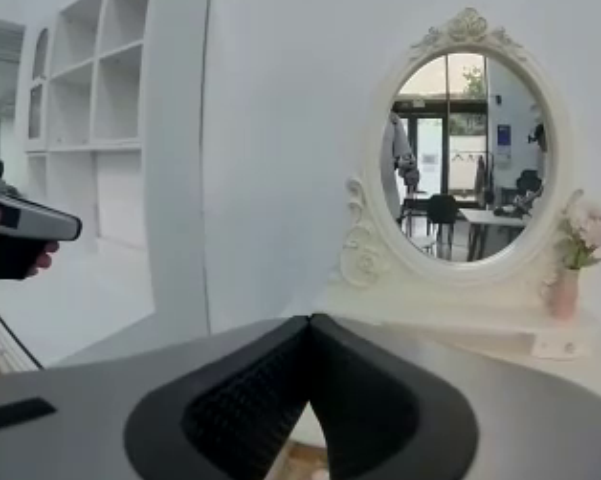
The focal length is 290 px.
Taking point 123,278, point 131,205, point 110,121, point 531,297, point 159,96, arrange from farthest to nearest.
point 131,205
point 123,278
point 110,121
point 159,96
point 531,297

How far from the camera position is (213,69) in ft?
2.827

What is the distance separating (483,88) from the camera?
593mm

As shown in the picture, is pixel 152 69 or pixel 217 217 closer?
pixel 152 69

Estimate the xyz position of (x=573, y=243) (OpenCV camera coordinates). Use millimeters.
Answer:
(637, 39, 535)

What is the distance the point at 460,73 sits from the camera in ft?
1.970

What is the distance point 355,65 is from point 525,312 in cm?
80.2

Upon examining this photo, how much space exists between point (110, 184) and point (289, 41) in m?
1.051

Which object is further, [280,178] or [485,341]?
[280,178]

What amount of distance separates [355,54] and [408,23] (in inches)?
6.76

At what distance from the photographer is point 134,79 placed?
0.888 metres

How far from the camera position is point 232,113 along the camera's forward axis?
873 mm

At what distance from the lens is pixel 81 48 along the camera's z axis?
0.965 m

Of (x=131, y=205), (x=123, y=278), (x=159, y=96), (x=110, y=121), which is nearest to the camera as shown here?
(x=159, y=96)

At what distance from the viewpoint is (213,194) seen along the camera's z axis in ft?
3.180

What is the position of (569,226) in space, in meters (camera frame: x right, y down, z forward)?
(0.637, -0.003, 0.543)

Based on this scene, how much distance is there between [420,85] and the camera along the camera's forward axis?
0.641m

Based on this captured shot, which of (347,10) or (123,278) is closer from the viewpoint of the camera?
(347,10)

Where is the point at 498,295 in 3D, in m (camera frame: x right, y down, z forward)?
(0.512, 0.163, 0.680)

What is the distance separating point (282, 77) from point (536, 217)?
814mm

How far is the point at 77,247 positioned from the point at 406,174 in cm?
143.9

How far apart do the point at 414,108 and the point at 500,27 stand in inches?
12.23

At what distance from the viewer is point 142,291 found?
0.969m
